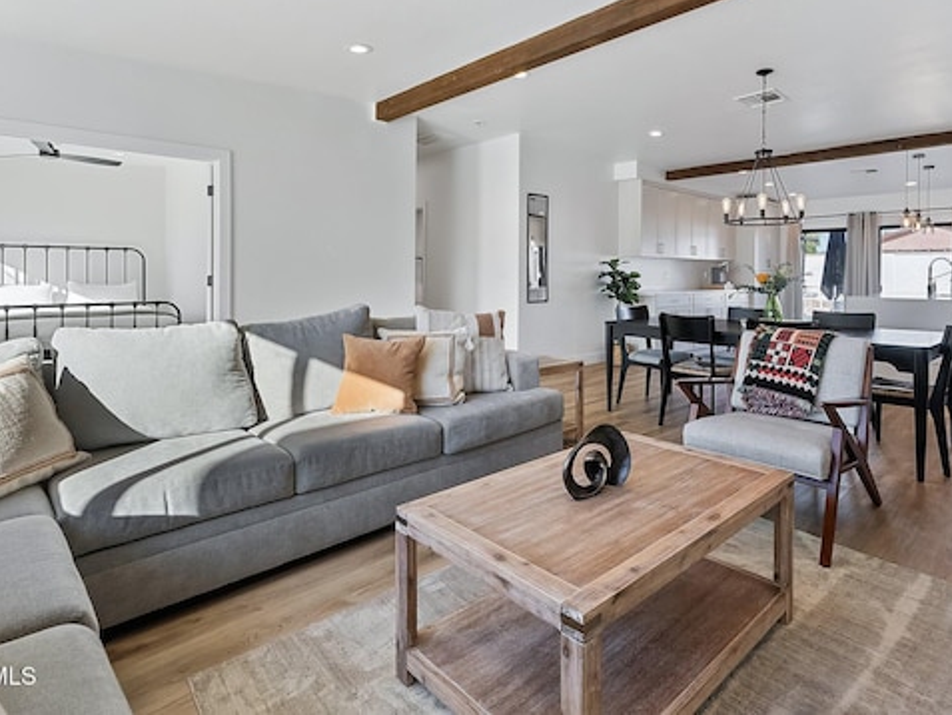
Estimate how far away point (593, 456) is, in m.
1.915
